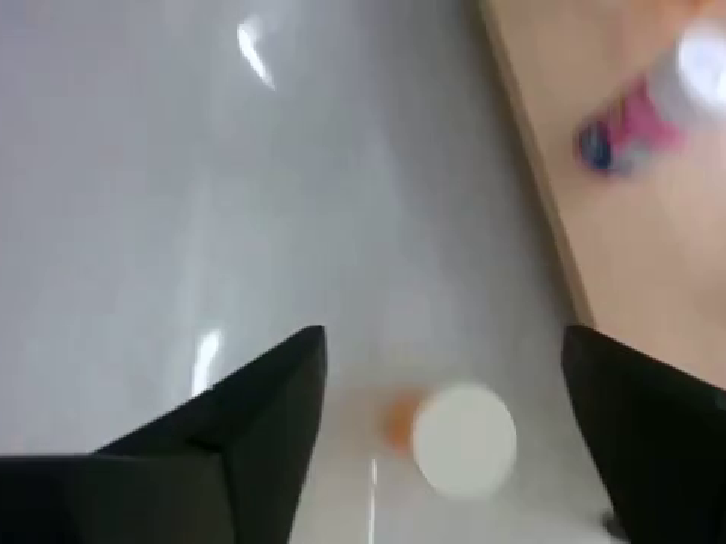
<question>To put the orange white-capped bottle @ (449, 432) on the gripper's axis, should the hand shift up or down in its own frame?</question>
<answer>Down</answer>
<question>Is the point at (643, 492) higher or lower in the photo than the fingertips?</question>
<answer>Lower</answer>
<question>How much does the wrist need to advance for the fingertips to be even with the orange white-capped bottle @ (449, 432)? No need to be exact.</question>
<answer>Roughly 7 cm</answer>
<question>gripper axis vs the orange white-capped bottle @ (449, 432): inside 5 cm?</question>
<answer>No</answer>
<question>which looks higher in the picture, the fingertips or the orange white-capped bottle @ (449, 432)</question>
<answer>The fingertips</answer>
